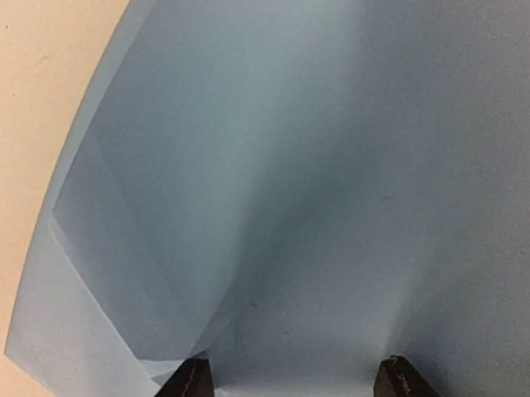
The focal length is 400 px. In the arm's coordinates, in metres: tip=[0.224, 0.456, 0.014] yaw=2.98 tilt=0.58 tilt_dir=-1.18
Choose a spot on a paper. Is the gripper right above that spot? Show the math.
Paper: pixel (395, 104)
Spot straight below the gripper: (318, 353)
Offset right in the picture ≈ 0.021 m
Offset up in the picture ≈ 0.069 m
Picture right, in the arm's axes = (cos(yaw), sin(yaw)) = (cos(2.98), sin(2.98)) = (-0.987, 0.161)
Picture up, in the arm's axes = (-sin(yaw), cos(yaw)) = (-0.161, -0.987)
Move = offset right · picture right + offset up · picture up = 0.021 · (-0.987, 0.161) + 0.069 · (-0.161, -0.987) = (-0.032, -0.065) m
Target = tip + move = (0.224, 0.456) + (-0.032, -0.065) = (0.192, 0.391) m
Distance to move = √((-0.032)² + (-0.065)²) = 0.072 m
Lined up (within 0.02 m)? 0.072 ≥ 0.02, so no
